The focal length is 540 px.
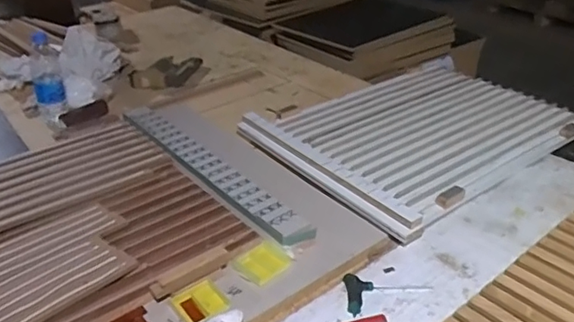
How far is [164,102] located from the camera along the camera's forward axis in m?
1.355

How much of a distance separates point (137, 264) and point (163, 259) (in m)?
0.037

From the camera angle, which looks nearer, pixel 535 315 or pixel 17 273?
pixel 535 315

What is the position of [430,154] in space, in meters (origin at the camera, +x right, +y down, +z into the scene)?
(0.291, -0.014, 1.077)

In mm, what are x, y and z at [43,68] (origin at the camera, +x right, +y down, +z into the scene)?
(-573, -218, 1296)

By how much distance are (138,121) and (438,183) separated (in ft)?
2.079

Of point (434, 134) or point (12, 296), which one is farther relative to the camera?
point (434, 134)

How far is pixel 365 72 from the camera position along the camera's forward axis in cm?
184.9

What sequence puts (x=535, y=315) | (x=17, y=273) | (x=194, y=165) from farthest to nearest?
(x=194, y=165) → (x=17, y=273) → (x=535, y=315)

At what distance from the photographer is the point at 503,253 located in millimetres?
838

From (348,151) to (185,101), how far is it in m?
0.487

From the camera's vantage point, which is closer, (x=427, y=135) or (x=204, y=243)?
(x=204, y=243)

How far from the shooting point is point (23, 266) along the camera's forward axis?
0.798 meters

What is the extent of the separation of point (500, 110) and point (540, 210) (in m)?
0.356

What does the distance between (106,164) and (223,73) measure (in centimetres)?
55.7

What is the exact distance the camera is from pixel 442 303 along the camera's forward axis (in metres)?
0.752

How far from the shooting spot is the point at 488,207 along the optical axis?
92.2cm

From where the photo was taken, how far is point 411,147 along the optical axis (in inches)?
43.29

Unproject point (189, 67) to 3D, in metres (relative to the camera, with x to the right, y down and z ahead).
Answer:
(-0.275, -0.267, 1.541)

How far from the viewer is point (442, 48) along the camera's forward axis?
2026 millimetres

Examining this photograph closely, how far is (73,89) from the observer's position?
4.492 ft

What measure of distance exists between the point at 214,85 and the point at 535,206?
2.860ft

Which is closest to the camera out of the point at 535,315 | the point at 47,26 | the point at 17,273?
the point at 535,315
